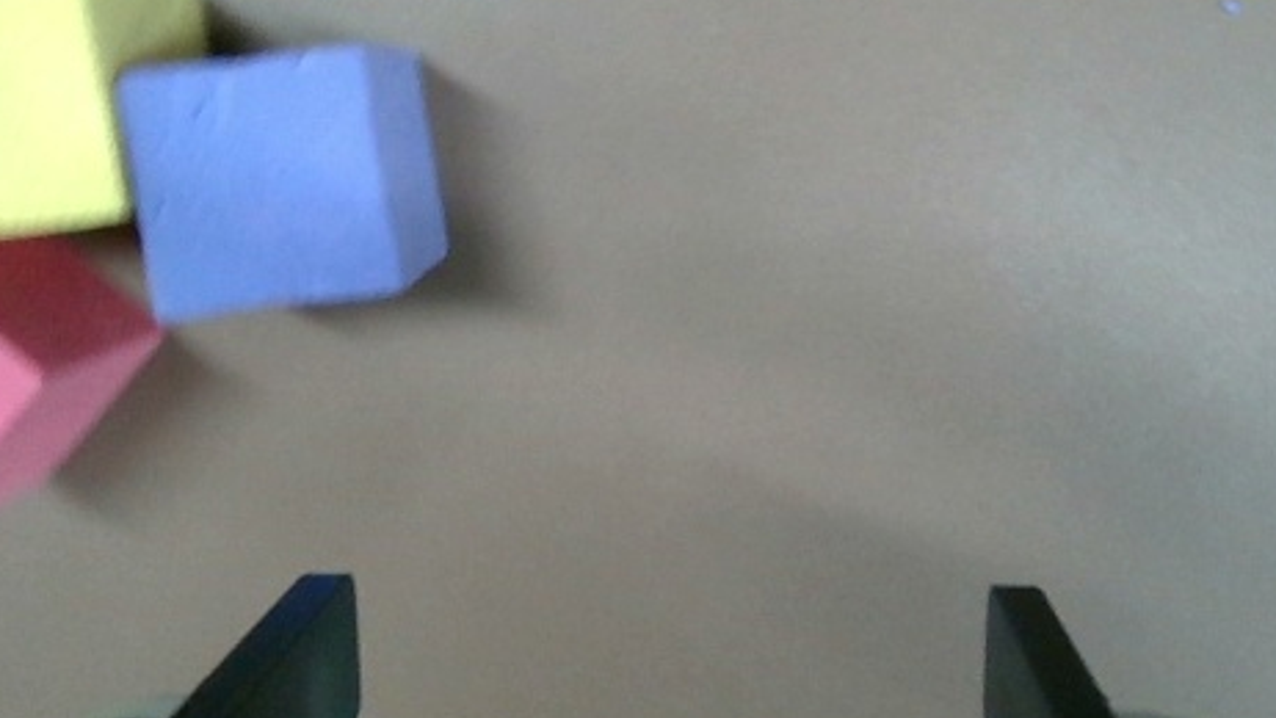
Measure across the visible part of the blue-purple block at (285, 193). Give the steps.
True span ≈ 6.0 cm
Opposite edges: (269, 54), (299, 304)
Apparent span = √((299 − 269)² + (304 − 54)²) = 252 px
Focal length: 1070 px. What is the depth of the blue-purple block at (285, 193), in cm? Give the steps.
Depth = focal length × true span ÷ apparent span = 1070 × 6.0 ÷ 252 = 25.5 cm
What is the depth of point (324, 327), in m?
0.32
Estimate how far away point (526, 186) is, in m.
0.32
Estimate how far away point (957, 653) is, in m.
0.34
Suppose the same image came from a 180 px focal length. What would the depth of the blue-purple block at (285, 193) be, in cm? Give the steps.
Depth = focal length × true span ÷ apparent span = 180 × 6.0 ÷ 252 = 4.3 cm
